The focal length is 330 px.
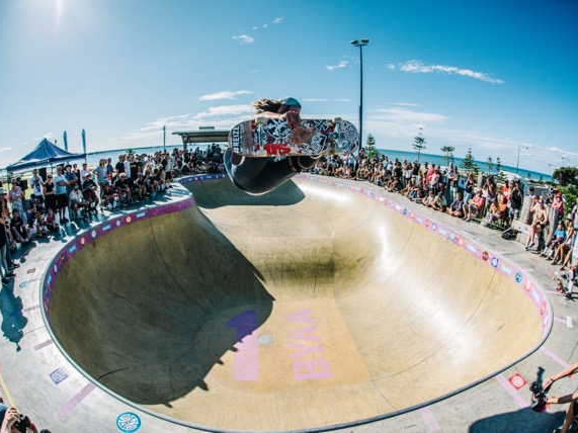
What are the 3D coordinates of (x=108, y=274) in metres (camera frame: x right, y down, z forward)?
(-4.80, 1.55, 8.64)

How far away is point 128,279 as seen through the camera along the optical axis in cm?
908

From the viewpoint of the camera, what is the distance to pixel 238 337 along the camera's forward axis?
29.1ft

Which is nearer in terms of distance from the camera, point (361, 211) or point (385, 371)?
point (385, 371)

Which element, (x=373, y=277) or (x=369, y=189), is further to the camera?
(x=369, y=189)

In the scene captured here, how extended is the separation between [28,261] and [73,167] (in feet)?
15.0

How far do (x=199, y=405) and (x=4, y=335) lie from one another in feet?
11.1

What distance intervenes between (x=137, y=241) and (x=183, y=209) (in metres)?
2.79

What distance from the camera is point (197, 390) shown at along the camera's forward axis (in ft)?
21.8

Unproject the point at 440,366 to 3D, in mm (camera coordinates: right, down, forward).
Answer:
(3258, 3223, 7008)

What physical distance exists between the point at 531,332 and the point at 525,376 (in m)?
1.89

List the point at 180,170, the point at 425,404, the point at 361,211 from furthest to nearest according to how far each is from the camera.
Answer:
1. the point at 180,170
2. the point at 361,211
3. the point at 425,404

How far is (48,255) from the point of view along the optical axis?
7123mm

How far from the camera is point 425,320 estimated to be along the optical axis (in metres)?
8.72

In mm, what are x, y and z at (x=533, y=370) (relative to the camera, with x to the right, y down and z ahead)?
(3462, 2180, 4626)

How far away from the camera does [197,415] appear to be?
581 cm

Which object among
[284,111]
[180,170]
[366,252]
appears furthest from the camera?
[180,170]

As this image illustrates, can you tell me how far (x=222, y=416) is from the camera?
588 cm

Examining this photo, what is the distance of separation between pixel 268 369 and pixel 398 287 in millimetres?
5005

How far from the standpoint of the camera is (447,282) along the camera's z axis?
9122mm

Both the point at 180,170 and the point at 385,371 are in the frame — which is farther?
the point at 180,170

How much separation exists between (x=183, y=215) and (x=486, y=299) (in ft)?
33.6

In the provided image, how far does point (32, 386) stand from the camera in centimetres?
409
